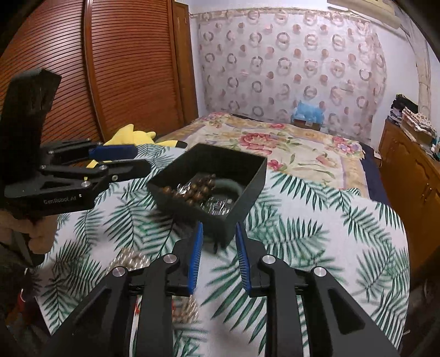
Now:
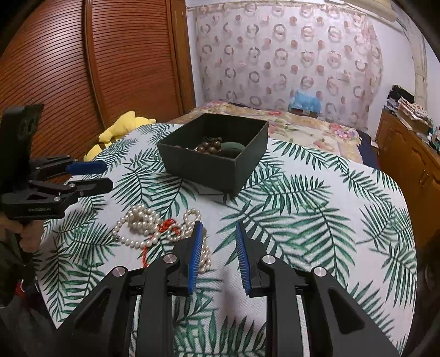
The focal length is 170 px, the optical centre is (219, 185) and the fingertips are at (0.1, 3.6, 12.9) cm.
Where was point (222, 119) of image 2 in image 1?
[218, 152]
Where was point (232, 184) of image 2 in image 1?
[223, 235]
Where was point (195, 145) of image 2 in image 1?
[187, 180]
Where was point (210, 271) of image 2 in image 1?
[197, 322]
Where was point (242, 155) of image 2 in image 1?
[235, 206]
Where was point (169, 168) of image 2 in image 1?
[160, 207]
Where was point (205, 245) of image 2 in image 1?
[193, 298]
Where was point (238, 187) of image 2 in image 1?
[229, 236]
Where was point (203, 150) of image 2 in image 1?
[196, 189]
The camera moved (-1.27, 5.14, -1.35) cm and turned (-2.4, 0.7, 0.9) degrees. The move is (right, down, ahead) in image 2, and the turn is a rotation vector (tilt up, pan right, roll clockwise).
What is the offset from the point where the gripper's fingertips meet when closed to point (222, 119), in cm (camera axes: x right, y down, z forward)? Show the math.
In image 1: (218, 152)
Lens distortion: too large to triangulate
Estimated depth: about 29.0 cm
Right of the camera: about 0.7 cm
Down from the camera: about -11.8 cm
From the fingertips = (right, down, depth) - fingertips = (0.7, -11.8, 29.0) - (0.1, 3.6, 12.9) = (0.6, -15.4, 16.1) cm
Between the fingers? no
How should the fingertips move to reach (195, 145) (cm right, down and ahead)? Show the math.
In image 1: (187, 180)
Lens distortion: small
Corrected for the turn = (187, 180) rotated by (2.4, -0.7, -0.9) degrees = (185, 173)
Parallax in y = 173 - 145 = 28 px
Pixels from centre = 173 - 185 = -12 px
Depth = (focal length * move down - pixels from centre * move ahead) / parallax = (170 * 5.14 - (-12) * (-1.35)) / 28 = (873.8 - 16.2) / 28 = 857.6 / 28 = 30.6 cm
Right of the camera: about -4.4 cm
Down from the camera: about -7.4 cm
From the fingertips = (right, down, depth) - fingertips = (-4.4, -7.4, 30.6) - (0.1, 3.6, 12.9) = (-4.5, -11.0, 17.7) cm
Between the fingers? no
